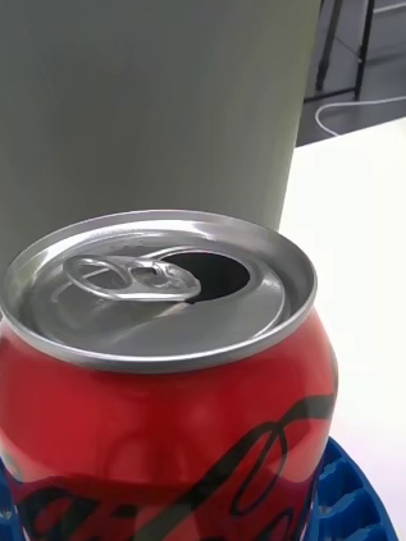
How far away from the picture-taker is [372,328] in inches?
10.20

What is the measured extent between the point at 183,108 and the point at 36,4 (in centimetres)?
4.8

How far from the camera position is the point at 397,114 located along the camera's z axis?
93.14 inches

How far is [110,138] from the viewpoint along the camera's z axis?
0.464 feet

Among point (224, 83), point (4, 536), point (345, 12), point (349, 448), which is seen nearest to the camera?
point (4, 536)

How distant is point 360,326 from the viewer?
26.0cm

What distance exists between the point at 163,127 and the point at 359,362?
0.154 meters

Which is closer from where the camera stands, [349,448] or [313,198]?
[349,448]

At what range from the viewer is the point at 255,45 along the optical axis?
0.146 metres

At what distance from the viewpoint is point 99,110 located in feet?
0.443

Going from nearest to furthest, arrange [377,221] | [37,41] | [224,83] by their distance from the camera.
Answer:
[37,41] < [224,83] < [377,221]

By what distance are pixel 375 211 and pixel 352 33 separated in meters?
2.977

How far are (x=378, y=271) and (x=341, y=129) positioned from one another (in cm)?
215.7

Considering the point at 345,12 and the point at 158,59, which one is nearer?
the point at 158,59

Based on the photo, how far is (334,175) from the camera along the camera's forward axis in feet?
1.249

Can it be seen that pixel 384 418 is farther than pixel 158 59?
Yes

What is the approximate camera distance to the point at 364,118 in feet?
7.813

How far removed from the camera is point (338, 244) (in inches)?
12.38

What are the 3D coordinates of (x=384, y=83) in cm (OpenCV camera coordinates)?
(91.9, -94.9, 261.1)

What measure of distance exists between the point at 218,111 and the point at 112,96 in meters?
0.034

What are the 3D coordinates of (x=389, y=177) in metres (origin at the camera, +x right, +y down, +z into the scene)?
(0.136, -0.068, 0.375)

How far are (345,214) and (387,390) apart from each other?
145 mm

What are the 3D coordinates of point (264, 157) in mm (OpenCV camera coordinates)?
(22, -40, 182)
